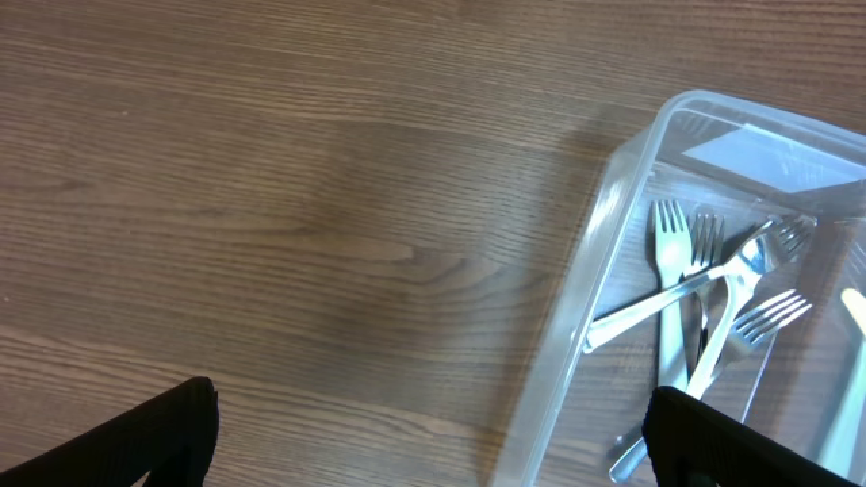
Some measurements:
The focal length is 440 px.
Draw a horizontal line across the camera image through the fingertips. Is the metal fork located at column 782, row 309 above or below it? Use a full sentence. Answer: In the camera image, the metal fork located at column 782, row 309 is above the fingertips.
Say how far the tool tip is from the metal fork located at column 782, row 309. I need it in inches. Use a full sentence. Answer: The separation between the fingertips and the metal fork located at column 782, row 309 measures 13.7 inches.
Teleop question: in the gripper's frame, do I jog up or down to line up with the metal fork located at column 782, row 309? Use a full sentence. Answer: To aim directly at the metal fork located at column 782, row 309, the end effector must shift, in its own frame, down.
